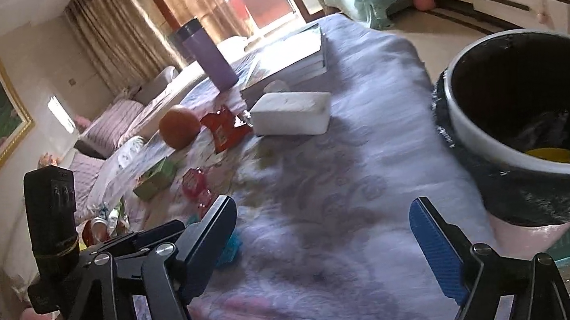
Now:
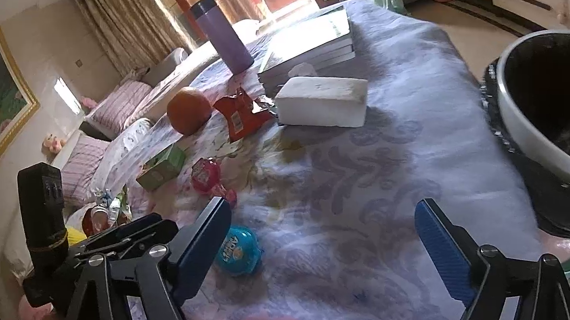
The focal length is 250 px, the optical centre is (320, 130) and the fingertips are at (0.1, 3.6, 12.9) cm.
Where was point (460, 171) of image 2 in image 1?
[405, 167]
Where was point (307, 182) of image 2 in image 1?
[278, 184]
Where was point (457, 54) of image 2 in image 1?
[419, 62]
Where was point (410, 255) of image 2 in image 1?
[360, 240]
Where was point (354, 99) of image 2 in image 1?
[315, 110]
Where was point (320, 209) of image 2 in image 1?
[288, 205]
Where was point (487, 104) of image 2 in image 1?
[436, 106]
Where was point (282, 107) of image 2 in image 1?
[256, 120]
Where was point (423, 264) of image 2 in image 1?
[370, 247]
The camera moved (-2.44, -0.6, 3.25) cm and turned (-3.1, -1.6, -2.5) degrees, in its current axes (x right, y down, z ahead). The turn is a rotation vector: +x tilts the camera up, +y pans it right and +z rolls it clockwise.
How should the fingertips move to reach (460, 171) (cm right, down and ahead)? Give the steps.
Same point in image 1: (405, 167)
Lens distortion: too large to triangulate
Estimated depth ~ 14.3 cm
Right of the camera ~ 9.2 cm
Down from the camera ~ 2.7 cm
Offset = (right, down, depth) - fingertips = (9.2, 2.7, 14.3) - (0.1, 3.6, 12.9) = (9.1, -0.9, 1.4) cm
Would the fingertips close on that exact spot? no
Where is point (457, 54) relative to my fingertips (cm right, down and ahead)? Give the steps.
Same point in image 1: (419, 62)
Lens distortion: too large to triangulate
Estimated depth ~ 24.4 cm
Right of the camera ~ 15.6 cm
Down from the camera ~ -8.7 cm
Offset = (right, down, depth) - fingertips = (15.6, -8.7, 24.4) - (0.1, 3.6, 12.9) = (15.5, -12.3, 11.5) cm
Would the fingertips close on that exact spot? no
